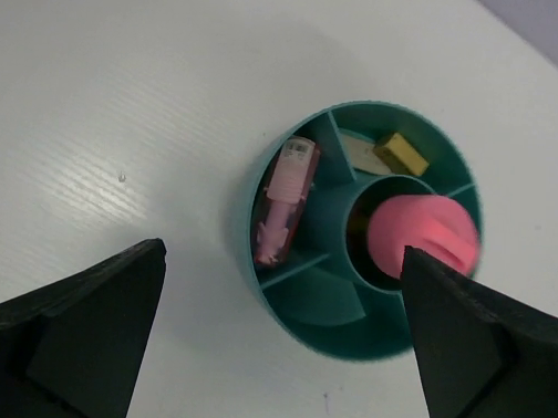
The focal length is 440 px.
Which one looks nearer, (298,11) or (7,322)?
(7,322)

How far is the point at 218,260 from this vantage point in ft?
1.036

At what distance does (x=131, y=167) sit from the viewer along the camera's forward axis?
0.988 feet

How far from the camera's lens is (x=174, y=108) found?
30.8cm

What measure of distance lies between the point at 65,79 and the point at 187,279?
0.157 m

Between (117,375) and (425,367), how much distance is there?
0.083 meters

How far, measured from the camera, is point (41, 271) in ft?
0.942

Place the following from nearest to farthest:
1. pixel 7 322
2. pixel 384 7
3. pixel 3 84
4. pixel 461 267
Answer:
pixel 7 322
pixel 461 267
pixel 3 84
pixel 384 7

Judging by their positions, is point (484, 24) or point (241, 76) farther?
point (484, 24)

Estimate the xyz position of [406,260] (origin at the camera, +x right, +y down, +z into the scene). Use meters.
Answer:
(0.041, 0.016, 0.138)

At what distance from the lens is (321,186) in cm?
27.4

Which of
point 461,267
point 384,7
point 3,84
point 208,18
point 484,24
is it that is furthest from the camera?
point 484,24

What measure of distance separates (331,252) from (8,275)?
208mm

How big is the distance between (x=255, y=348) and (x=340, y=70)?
0.734 feet

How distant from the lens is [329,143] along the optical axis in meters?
0.248

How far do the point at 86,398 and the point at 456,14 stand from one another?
1.298 ft

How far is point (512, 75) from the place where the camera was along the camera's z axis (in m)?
0.383

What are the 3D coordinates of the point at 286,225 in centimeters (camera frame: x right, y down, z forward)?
(0.4, 0.9, 24.0)

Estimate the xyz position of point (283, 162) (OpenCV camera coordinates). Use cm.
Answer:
(0.3, -2.8, 25.7)

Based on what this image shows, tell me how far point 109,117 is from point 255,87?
10.4 centimetres

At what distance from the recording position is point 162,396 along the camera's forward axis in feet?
1.004

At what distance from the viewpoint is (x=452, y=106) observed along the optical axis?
367mm
